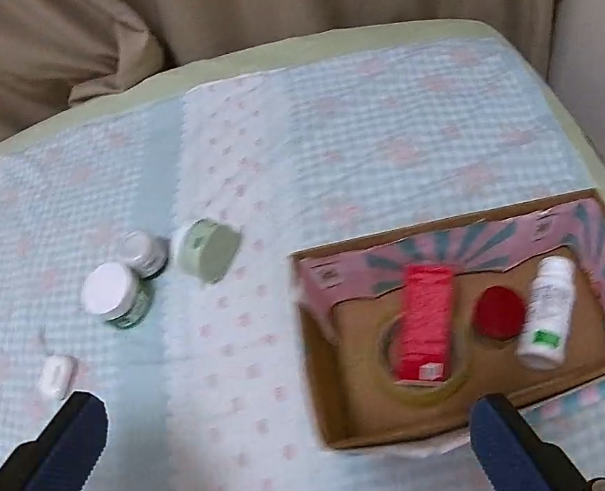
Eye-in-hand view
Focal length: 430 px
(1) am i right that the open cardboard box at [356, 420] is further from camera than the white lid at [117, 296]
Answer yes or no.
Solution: No
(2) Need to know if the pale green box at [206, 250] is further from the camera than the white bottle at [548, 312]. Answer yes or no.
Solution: Yes
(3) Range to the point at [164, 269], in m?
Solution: I'd estimate 0.530 meters.
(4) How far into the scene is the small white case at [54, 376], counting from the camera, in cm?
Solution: Depth: 46.3 centimeters.
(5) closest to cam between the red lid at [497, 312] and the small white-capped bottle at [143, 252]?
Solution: Closer: the red lid
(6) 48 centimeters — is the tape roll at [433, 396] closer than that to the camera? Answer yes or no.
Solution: Yes
